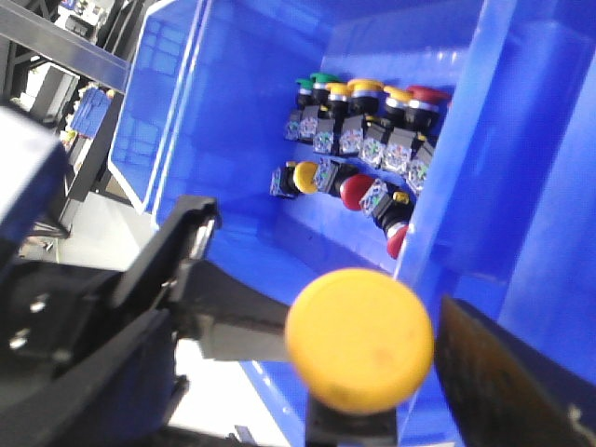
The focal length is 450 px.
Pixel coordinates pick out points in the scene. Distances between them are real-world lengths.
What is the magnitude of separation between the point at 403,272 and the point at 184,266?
0.09 m

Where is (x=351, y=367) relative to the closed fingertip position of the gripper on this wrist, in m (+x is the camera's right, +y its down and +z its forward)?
(0.010, 0.002, -0.015)

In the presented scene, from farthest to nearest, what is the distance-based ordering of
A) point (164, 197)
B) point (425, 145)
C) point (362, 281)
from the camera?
point (164, 197), point (425, 145), point (362, 281)

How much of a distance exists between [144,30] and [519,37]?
2.625 feet

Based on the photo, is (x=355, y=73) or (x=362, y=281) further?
(x=355, y=73)

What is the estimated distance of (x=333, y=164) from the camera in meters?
0.46

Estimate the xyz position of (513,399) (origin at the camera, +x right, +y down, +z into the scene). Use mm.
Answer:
(37, 32, 80)

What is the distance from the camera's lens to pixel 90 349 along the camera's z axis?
5.60 inches

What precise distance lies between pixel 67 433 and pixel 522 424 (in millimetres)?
72

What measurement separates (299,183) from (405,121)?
6.04 inches

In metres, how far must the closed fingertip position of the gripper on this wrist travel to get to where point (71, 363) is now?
0.07

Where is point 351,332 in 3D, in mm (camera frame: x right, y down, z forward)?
(12, 28, 106)

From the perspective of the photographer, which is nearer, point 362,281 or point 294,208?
point 362,281

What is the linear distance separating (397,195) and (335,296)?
11.17 inches

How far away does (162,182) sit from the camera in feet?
1.77

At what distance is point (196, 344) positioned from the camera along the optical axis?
19.1cm

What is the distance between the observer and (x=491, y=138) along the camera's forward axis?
0.17 m

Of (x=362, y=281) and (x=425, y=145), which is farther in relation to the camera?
(x=425, y=145)

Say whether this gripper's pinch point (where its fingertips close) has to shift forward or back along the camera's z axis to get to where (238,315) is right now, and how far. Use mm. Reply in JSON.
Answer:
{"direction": "forward", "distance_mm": 47}

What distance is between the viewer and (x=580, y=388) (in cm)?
7.5

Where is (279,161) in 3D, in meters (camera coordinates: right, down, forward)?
(-0.028, -0.066, 0.574)

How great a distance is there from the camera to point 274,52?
0.55 metres

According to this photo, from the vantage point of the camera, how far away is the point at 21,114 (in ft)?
0.44

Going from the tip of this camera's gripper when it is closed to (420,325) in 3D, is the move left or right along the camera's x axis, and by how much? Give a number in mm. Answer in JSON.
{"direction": "right", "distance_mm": 27}

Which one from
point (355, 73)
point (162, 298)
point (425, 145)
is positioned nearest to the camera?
point (162, 298)

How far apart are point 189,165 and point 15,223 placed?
0.43 metres

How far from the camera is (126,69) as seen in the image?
858 millimetres
